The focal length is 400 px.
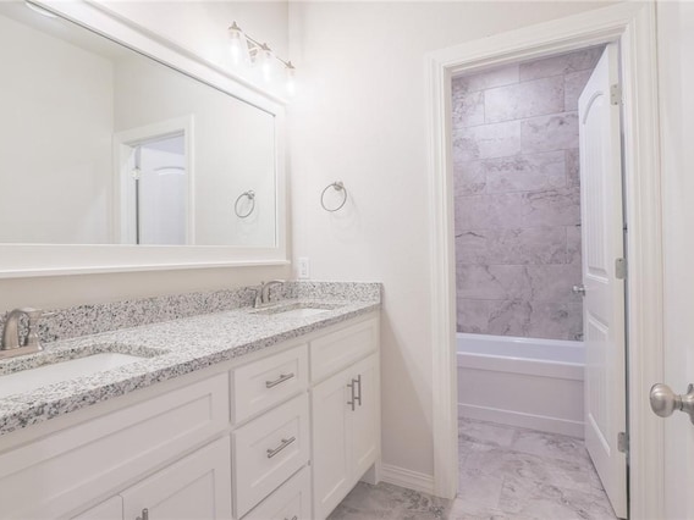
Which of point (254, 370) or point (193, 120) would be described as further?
point (193, 120)

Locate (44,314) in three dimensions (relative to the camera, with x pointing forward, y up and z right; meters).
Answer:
(1.14, -0.16, -0.86)

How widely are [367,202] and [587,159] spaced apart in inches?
45.9

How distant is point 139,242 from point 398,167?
1177mm

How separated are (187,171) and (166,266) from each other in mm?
418

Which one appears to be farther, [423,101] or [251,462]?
[423,101]

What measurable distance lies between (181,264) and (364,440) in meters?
1.10

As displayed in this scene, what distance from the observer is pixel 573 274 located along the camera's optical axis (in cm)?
309

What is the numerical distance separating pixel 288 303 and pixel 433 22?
4.93 feet

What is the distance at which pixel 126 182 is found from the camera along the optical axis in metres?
1.42

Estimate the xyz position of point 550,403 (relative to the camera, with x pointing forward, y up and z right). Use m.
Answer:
(2.47, -0.88, 1.25)

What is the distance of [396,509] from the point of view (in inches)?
69.1

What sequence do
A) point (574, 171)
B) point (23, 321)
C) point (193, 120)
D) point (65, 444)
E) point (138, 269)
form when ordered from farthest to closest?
1. point (574, 171)
2. point (193, 120)
3. point (138, 269)
4. point (23, 321)
5. point (65, 444)

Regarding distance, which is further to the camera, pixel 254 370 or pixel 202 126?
pixel 202 126

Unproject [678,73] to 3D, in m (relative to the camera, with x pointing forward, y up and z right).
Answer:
(1.33, 0.61, 1.09)

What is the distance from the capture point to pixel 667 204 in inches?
57.2

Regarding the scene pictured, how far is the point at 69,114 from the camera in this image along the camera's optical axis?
49.9 inches

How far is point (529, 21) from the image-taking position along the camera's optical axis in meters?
1.69

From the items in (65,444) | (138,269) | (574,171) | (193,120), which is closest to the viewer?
(65,444)

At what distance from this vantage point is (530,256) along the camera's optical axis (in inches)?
127

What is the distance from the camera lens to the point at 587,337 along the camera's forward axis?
7.03 feet

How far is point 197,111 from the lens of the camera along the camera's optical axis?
1.71m

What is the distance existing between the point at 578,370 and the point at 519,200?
4.68 ft
